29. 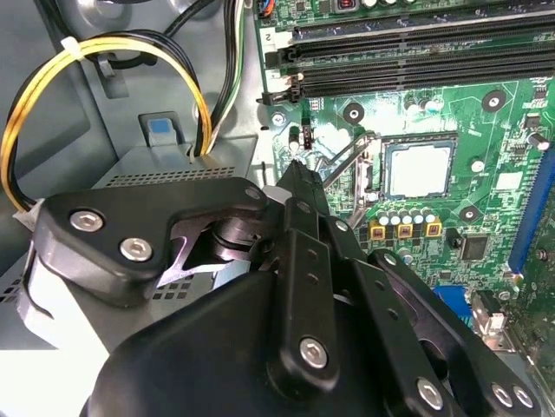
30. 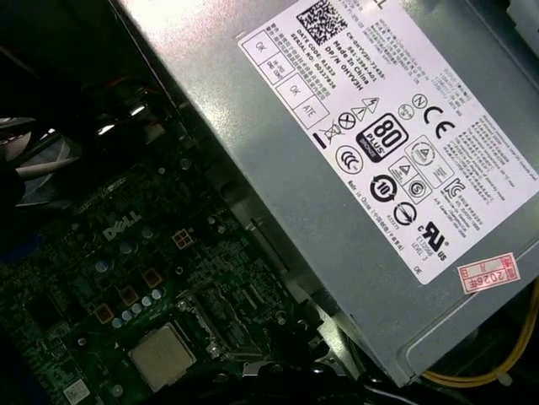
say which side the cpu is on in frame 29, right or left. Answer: Right.
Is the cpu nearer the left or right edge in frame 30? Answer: Left.
